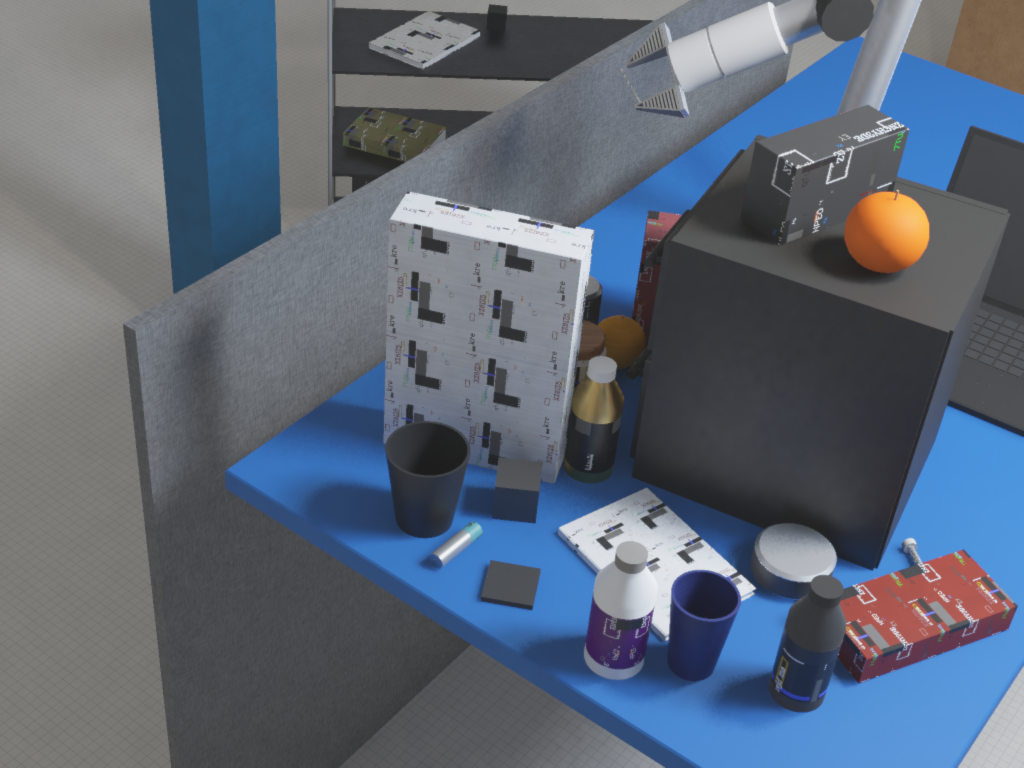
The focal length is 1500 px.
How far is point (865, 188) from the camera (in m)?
1.53
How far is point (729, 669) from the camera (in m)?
1.47
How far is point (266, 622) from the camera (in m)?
2.09
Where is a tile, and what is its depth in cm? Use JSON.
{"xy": [510, 585], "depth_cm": 152.9}
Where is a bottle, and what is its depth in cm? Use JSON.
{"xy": [594, 423], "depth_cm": 161.4}
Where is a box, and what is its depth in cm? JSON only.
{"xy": [485, 327], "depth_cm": 155.7}
